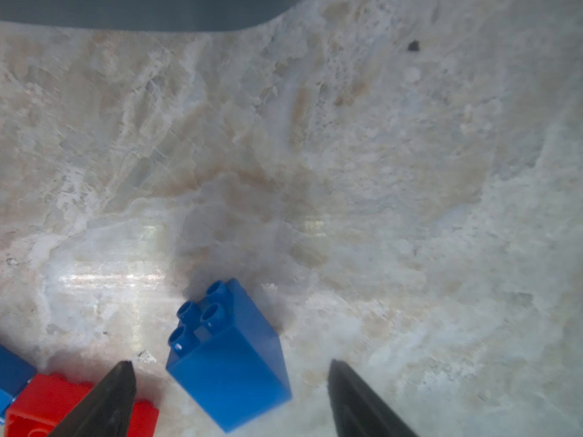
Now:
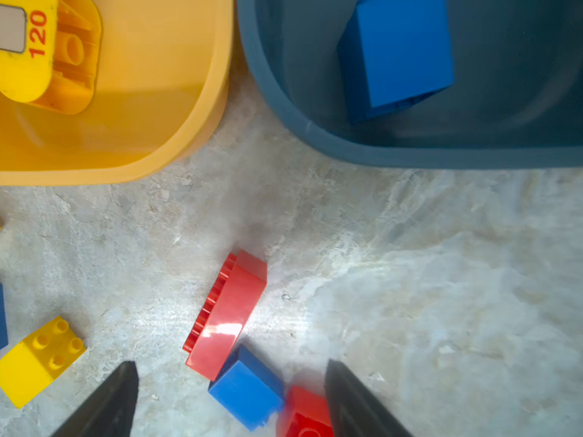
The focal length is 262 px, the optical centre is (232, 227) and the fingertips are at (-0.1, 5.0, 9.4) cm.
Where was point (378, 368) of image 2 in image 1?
[147, 346]
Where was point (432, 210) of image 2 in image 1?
[183, 139]
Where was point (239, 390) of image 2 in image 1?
out of view
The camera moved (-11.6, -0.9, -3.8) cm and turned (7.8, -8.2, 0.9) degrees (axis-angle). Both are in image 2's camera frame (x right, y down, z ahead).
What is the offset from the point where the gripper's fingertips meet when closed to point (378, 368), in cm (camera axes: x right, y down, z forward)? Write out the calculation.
Match in image 1: (147, 346)
Lens distortion: small
With the camera's turn undone = (147, 346) rotated by (-7.8, 8.2, -0.9) degrees = (184, 388)
Shift in x = 184 − 378 = -194 px
Pixels from centre = 184 − 232 = -48 px
Depth = (focal length × move right − pixels from centre × move ahead) ÷ shift = (262 × (-11.6) − (-48) × (-3.8)) ÷ (-194) = (-3039.2 − 182.4) ÷ (-194) = -3221.6 ÷ (-194) = 16.6 cm
Right of the camera ≈ 9.3 cm
Down from the camera ≈ 8.4 cm
Offset = (right, down, depth) − fingertips = (9.3, 8.4, 16.6) − (-0.1, 5.0, 9.4) = (9.4, 3.4, 7.2) cm
Is that point where the fingertips would close? no
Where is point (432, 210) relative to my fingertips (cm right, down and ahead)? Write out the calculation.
Match in image 1: (183, 139)
Lens distortion: small
With the camera's turn undone = (183, 139) rotated by (-7.8, 8.2, -0.9) degrees = (221, 179)
Shift in x = 221 − 432 = -211 px
Pixels from centre = 221 − 232 = -11 px
Depth = (focal length × move right − pixels from centre × move ahead) ÷ shift = (262 × (-11.6) − (-11) × (-3.8)) ÷ (-211) = (-3039.2 − 41.8) ÷ (-211) = -3081 ÷ (-211) = 14.6 cm
Right of the camera = (x − centre x) × depth ÷ focal length = (432 − 232) × 14.6 ÷ 262 = 11.1 cm
Down from the camera = (y − centre y) × depth ÷ focal length = (210 − 227) × 14.6 ÷ 262 = -0.9 cm
Offset = (right, down, depth) − fingertips = (11.1, -0.9, 14.6) − (-0.1, 5.0, 9.4) = (11.2, -5.9, 5.2) cm
Is that point where the fingertips would close? no
